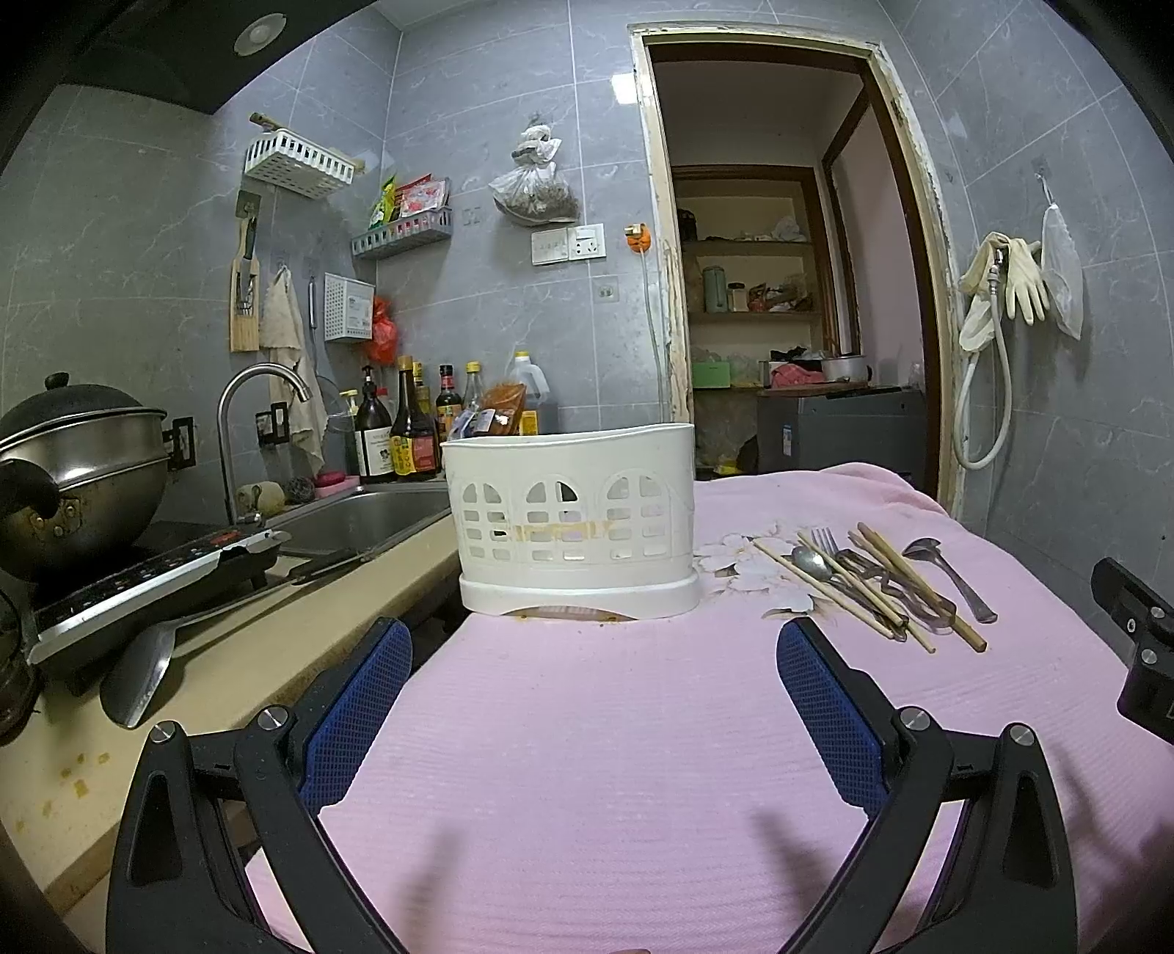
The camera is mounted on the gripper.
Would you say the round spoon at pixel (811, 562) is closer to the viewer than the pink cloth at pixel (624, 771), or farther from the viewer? Farther
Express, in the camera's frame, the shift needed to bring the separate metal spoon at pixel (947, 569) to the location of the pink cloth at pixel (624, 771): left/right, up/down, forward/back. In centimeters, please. 29.2 cm to the left / 5.3 cm down / 12.7 cm back
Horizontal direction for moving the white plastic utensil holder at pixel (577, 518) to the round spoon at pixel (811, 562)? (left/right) Right
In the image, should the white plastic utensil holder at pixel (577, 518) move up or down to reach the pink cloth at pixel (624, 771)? Down
